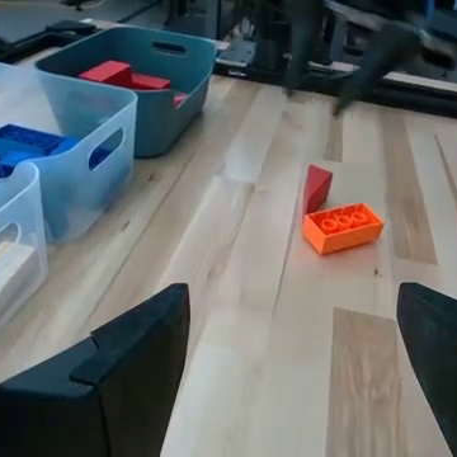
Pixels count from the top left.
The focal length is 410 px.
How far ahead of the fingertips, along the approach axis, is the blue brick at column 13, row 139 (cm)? 30.1
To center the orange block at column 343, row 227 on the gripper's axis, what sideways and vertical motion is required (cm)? right by 6.5, down by 6.2
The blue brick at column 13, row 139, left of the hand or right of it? left
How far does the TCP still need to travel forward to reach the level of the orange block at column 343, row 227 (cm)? 23.8
